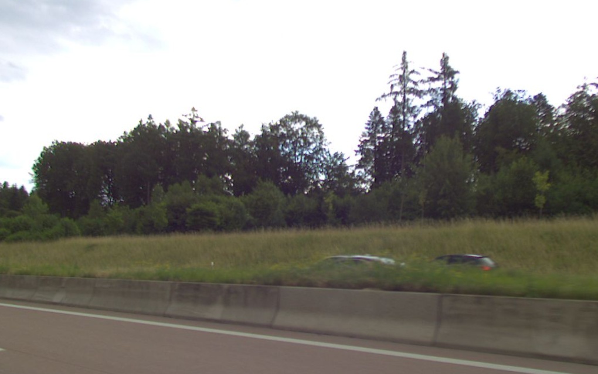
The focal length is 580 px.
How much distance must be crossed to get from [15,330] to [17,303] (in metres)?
7.97

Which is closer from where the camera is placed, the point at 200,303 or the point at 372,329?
the point at 372,329

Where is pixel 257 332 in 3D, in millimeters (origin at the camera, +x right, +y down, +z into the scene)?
(-803, 2709, 11022)

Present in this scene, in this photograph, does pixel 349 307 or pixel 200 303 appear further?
pixel 200 303

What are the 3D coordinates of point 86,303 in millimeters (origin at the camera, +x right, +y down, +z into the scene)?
(-5916, 3132, 15872)

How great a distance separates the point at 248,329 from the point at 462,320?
432cm

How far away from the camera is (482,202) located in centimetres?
5972

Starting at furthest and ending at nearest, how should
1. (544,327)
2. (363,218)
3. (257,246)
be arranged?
(363,218), (257,246), (544,327)

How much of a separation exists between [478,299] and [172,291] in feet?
24.7

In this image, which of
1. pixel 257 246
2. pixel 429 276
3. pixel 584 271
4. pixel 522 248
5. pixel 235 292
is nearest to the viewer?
pixel 584 271

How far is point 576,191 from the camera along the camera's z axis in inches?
2255

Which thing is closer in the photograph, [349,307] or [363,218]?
[349,307]

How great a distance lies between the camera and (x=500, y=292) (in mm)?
8941

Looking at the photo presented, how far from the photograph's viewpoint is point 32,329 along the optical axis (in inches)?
454

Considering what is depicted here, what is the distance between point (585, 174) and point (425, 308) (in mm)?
72530

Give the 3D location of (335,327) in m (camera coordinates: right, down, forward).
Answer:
(0.64, 2.44, 10.30)

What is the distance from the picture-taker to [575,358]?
768 cm

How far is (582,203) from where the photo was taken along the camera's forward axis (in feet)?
193

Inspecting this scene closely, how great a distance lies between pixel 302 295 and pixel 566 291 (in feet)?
15.3

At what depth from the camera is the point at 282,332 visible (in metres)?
10.8

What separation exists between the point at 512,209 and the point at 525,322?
55136 mm

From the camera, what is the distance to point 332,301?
1060 cm

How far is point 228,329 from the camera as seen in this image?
37.7ft
